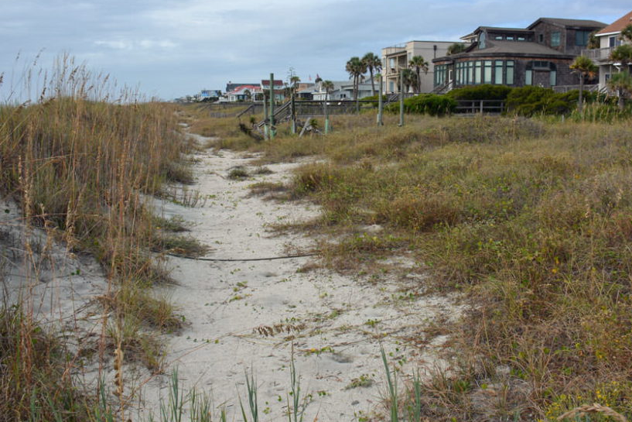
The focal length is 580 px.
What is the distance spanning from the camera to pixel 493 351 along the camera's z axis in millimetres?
3395

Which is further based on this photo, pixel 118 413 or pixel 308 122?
pixel 308 122

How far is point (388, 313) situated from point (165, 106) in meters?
16.0

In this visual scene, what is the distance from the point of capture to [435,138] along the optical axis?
43.3 feet

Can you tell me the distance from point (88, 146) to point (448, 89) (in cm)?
4425

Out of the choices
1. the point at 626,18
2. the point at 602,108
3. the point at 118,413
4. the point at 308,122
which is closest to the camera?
the point at 118,413

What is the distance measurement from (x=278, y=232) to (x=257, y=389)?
395 centimetres

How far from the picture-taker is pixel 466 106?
31451mm

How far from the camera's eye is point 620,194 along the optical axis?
17.7 ft

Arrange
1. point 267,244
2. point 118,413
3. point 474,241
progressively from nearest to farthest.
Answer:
point 118,413, point 474,241, point 267,244

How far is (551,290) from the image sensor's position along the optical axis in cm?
411

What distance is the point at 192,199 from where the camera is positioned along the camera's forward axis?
946cm

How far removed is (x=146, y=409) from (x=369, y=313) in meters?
1.91

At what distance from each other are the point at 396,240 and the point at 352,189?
8.89 ft

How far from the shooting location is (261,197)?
9919 millimetres

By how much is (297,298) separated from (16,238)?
234cm

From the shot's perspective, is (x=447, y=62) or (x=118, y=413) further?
(x=447, y=62)

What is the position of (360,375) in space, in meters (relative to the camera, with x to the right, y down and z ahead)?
(0.27, 1.01, 3.54)

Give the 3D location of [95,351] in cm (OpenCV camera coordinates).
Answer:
(-137, 88, 370)

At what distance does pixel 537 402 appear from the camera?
9.49 feet

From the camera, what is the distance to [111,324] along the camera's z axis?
4125 mm

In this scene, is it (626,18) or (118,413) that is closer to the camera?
(118,413)

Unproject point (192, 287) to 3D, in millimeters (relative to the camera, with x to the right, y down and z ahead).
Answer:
(-1131, 703, 5385)
